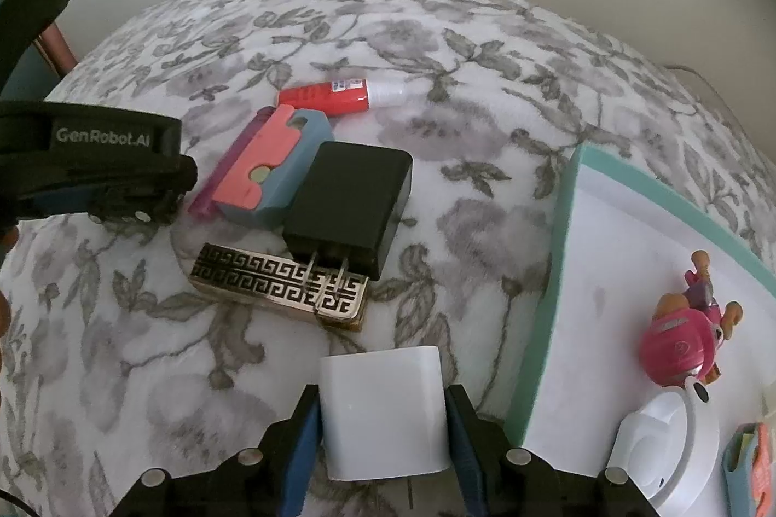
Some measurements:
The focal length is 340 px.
Give your best guess for how wide the gold patterned case is. I'd put it at 2.0 centimetres.
How far back from the lens is the teal-rimmed white tray? I'd estimate 11.9 centimetres.
Of the black plug adapter and the white charger block, which has the smaller depth? The white charger block, it seems.
